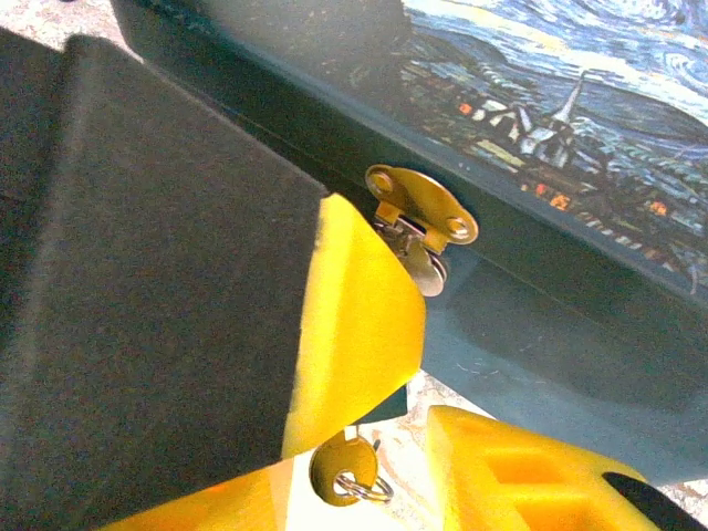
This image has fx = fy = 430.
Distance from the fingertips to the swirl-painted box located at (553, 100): 8 centimetres.
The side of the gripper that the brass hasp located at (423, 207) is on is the right.
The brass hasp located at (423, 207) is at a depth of 9 centimetres.
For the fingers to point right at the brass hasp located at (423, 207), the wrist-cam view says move up.
